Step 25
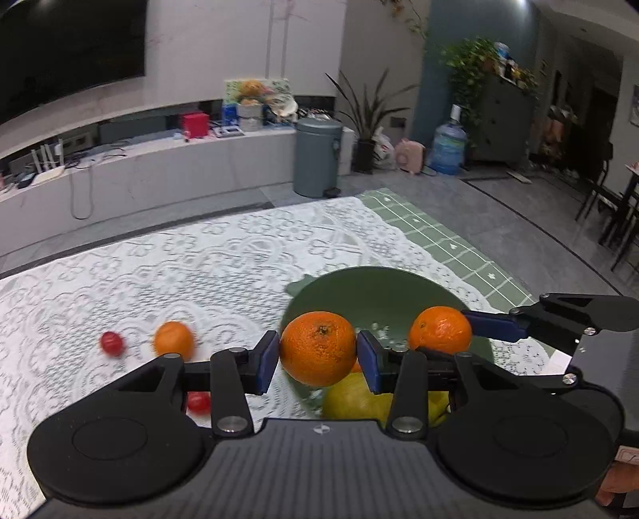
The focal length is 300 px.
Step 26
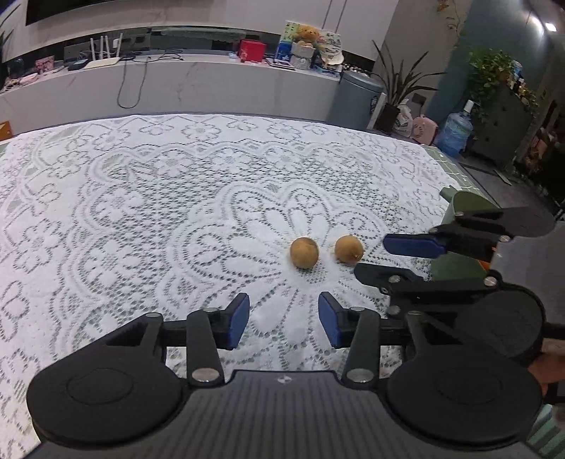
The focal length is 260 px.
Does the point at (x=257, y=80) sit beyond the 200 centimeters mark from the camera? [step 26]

Nope

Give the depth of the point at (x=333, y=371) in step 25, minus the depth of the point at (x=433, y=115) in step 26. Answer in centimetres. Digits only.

-189.9

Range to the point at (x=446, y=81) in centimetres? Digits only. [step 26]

175.6

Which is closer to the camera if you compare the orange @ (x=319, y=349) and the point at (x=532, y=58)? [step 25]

orange @ (x=319, y=349)

